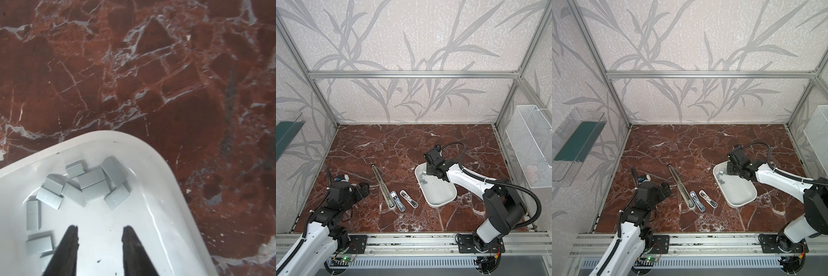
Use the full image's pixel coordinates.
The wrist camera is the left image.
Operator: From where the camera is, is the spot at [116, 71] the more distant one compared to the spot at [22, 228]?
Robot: Yes.
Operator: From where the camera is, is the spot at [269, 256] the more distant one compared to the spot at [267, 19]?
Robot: No.
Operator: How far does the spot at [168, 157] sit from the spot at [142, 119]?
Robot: 0.045 m.
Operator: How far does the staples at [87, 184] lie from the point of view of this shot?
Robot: 0.171 m.
